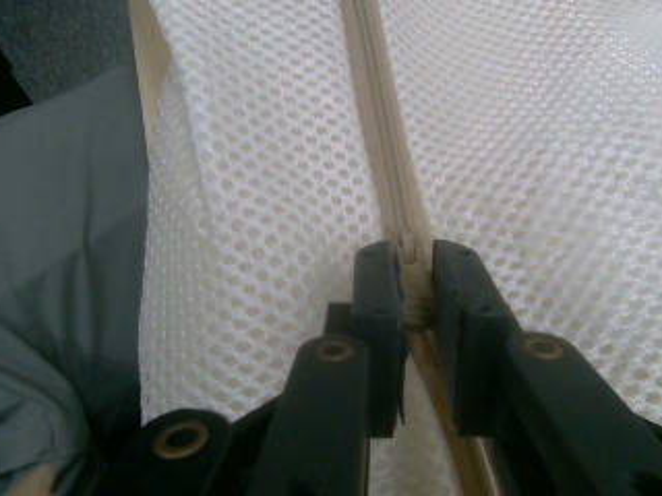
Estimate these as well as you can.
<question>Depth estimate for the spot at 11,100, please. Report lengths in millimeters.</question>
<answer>Roughly 351 mm.</answer>
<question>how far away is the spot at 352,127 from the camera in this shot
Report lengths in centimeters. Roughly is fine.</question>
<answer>Maybe 13 cm.</answer>
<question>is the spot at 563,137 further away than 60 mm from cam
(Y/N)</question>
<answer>Y</answer>
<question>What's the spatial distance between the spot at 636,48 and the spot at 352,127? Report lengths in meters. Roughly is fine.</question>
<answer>0.11 m or so.</answer>
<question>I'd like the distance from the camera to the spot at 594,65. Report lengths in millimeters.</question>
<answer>It's 148 mm away.</answer>
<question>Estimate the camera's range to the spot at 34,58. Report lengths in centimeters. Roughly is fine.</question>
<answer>I'd estimate 91 cm.</answer>
